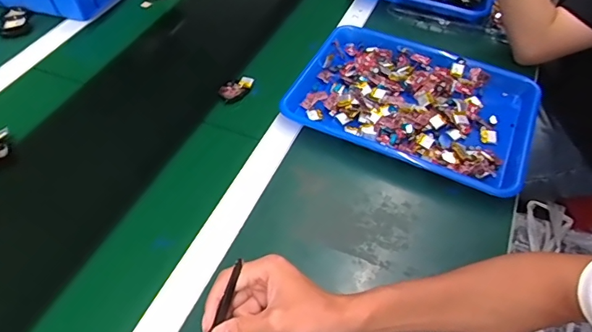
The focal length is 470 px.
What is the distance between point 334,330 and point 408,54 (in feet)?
1.604

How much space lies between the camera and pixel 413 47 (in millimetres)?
744

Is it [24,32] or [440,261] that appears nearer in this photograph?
[440,261]

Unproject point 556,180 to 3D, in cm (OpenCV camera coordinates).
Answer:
(50.5, 2.8, 90.3)

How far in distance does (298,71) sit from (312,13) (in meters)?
0.216

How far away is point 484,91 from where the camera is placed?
0.713 m

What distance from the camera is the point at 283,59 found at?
1.304 meters

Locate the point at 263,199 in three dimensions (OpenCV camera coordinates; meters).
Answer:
(-0.040, 0.041, 0.578)

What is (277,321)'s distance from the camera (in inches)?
15.86

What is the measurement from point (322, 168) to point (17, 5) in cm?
62.5

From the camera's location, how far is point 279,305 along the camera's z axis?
0.415 meters

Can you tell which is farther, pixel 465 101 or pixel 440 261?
pixel 465 101

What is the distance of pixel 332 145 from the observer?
2.056ft

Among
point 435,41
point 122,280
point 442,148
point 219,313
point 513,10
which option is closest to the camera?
point 219,313

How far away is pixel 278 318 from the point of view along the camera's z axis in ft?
1.326

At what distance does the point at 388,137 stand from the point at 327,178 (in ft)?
0.350

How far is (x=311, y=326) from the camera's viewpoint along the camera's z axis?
40.9cm

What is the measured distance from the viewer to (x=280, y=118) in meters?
0.640

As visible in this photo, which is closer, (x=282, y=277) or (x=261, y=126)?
(x=282, y=277)

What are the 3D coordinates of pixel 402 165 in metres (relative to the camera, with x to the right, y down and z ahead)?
(0.139, -0.001, 0.608)

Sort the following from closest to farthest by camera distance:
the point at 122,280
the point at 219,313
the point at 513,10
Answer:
the point at 219,313 < the point at 122,280 < the point at 513,10

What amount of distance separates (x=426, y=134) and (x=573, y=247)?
445 mm

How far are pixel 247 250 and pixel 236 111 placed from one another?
0.230 m
